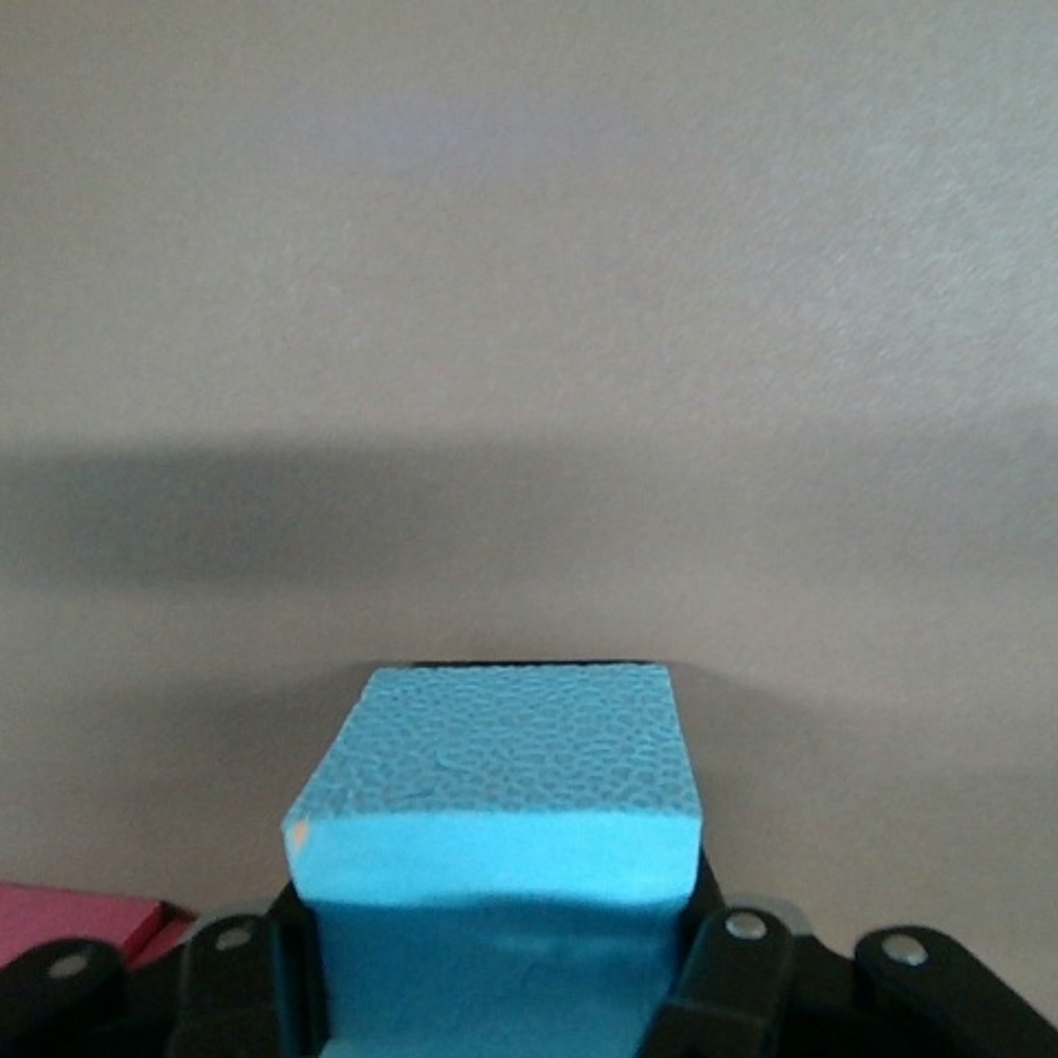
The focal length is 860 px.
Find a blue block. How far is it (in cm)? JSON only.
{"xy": [492, 832], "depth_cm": 12.0}
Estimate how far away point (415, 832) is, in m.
0.12
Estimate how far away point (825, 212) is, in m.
0.16
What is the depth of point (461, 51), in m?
0.16
